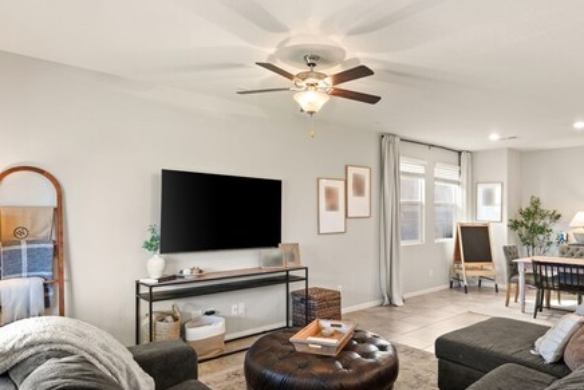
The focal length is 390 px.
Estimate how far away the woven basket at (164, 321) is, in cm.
360.5
